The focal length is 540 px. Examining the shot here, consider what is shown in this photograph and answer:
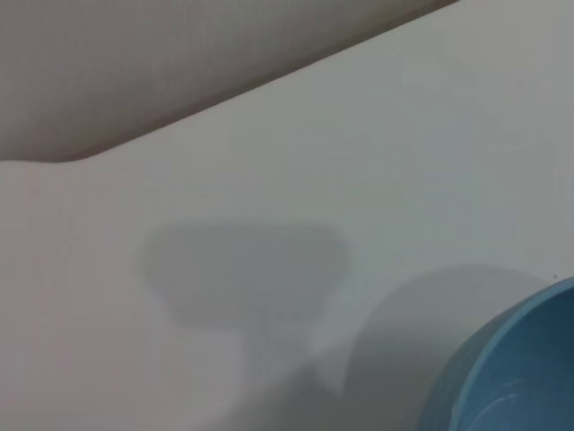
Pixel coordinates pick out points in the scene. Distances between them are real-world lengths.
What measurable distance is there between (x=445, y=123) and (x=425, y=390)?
15.2cm

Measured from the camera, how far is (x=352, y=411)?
0.245 metres

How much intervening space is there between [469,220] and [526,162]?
5.2 centimetres

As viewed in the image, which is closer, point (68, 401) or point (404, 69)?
point (68, 401)

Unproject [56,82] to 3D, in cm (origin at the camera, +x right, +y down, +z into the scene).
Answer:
(-12.0, -7.3, 29.5)

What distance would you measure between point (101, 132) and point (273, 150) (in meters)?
0.113

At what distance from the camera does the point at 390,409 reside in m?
0.245

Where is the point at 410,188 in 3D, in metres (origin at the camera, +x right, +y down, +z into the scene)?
(0.070, -0.016, 0.298)

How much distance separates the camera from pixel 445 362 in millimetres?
256

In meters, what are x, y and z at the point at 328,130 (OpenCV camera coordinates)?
(0.027, -0.050, 0.314)

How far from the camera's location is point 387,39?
348 millimetres

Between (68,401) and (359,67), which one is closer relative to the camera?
(68,401)

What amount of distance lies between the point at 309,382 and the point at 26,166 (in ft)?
0.623

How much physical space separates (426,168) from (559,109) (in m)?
0.093

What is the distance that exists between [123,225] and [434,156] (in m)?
0.174

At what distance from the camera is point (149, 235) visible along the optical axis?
280 mm

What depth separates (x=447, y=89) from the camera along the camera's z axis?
330mm

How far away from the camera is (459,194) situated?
0.297 meters

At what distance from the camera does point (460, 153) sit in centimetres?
30.9

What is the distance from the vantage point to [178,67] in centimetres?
33.0
